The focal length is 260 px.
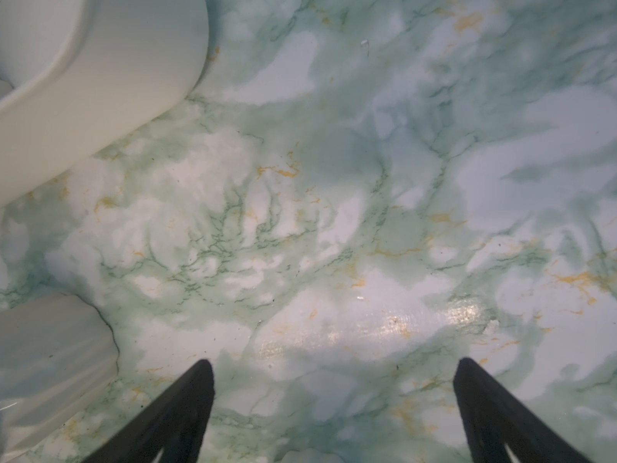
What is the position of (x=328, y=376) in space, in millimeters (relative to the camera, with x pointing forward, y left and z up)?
(184, -15, -96)

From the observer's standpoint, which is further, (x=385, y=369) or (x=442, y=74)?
(x=385, y=369)

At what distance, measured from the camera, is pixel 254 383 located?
0.201m

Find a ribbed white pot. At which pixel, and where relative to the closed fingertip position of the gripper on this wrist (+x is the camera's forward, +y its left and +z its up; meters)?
[30,360], offset (0.089, 0.189, -0.029)

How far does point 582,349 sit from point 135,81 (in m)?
0.273

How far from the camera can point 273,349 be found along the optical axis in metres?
0.191

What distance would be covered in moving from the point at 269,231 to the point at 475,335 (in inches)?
5.61

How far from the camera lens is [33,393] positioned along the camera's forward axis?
0.594 feet

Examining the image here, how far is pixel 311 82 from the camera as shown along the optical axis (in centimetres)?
15.0

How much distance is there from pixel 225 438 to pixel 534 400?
22.4cm

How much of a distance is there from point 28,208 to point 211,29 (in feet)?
0.654

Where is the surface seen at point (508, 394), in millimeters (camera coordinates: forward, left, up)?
(69, -56, -42)

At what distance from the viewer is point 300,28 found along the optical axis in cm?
14.6

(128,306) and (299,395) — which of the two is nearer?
(299,395)

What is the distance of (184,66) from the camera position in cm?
14.5

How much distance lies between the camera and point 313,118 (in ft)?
0.504

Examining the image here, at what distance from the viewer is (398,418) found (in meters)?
0.176
